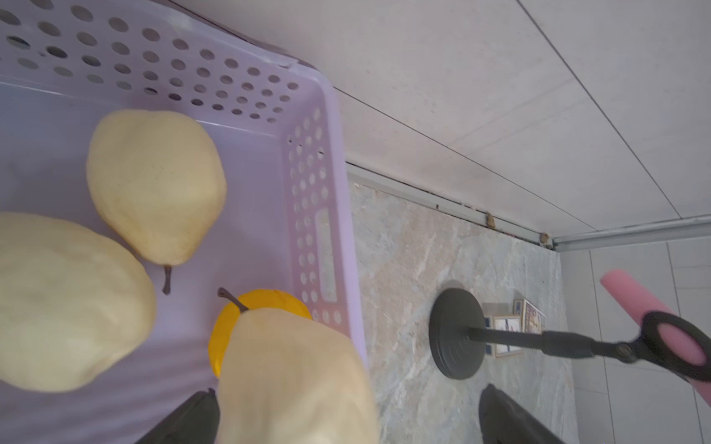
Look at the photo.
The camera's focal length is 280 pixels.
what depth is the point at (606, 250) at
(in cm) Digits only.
62.7
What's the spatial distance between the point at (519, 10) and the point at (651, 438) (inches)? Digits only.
30.3
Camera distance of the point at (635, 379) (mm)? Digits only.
555
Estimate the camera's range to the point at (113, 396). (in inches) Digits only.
6.6
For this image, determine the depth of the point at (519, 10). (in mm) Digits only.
185
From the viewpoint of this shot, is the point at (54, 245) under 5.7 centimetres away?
no
